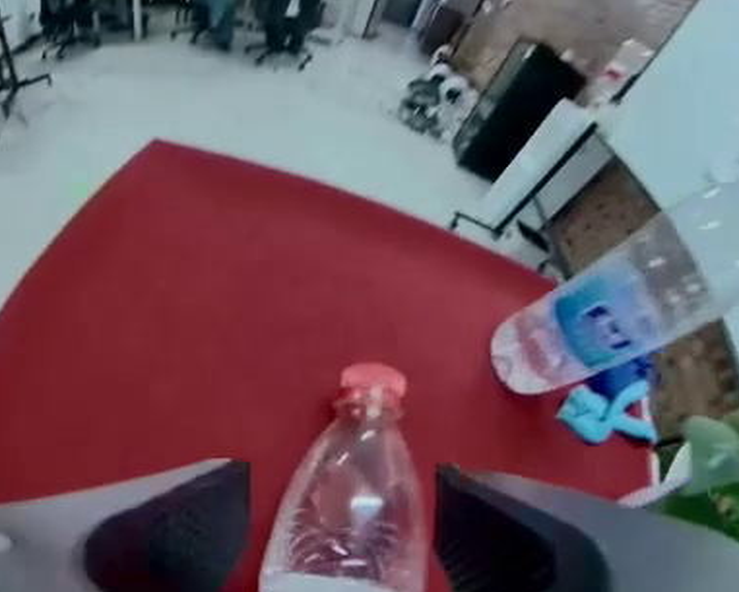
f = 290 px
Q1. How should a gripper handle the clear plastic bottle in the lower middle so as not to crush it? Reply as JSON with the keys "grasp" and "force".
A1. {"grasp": "close on both sides of the body and keep it upright", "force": "gentle"}

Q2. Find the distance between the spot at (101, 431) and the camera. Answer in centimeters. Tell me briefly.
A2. Approximately 10.5 centimetres.

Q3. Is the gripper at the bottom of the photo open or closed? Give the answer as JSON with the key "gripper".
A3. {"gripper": "open"}

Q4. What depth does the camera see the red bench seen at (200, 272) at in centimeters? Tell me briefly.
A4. Close to 17.4 centimetres.

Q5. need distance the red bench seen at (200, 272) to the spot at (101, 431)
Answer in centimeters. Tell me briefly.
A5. They're about 11.3 centimetres apart.

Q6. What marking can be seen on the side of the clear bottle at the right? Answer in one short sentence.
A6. It has a mostly blue label with darker lettering on it.

